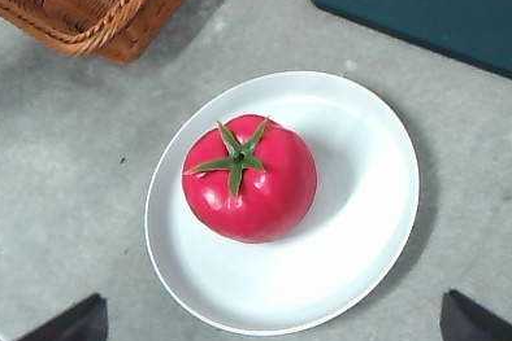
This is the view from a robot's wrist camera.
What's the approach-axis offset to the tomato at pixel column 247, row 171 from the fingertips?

Estimated 20.3 centimeters.

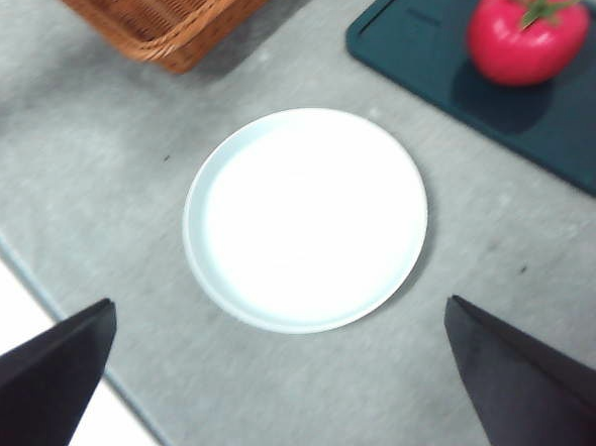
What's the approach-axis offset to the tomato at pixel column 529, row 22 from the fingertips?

Estimated 24.2 centimeters.

